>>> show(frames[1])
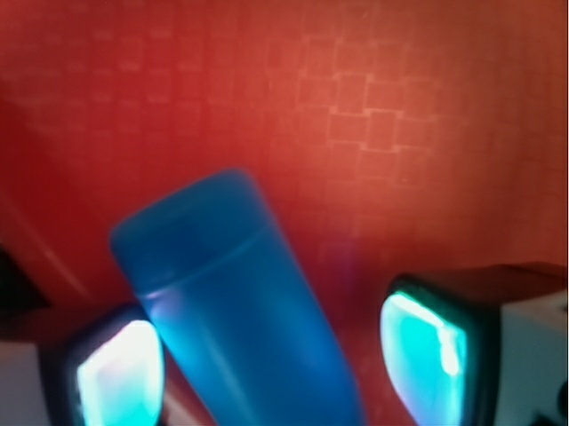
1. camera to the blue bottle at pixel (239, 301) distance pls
0.069 metres
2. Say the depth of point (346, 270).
0.084 metres
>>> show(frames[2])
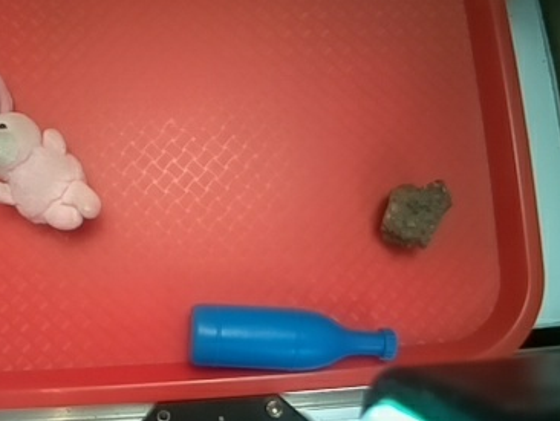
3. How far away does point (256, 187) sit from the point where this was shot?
0.295 metres
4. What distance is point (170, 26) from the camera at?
0.298 metres
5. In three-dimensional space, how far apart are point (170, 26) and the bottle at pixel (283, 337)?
0.189 metres
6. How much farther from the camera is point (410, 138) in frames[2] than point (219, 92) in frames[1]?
0.242 metres
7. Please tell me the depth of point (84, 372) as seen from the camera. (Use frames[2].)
0.257 metres
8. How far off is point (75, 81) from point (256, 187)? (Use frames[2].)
0.120 metres
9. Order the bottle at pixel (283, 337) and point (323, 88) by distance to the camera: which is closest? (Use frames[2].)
the bottle at pixel (283, 337)
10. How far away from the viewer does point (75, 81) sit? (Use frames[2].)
0.281 metres
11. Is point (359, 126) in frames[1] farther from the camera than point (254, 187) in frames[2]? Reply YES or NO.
NO
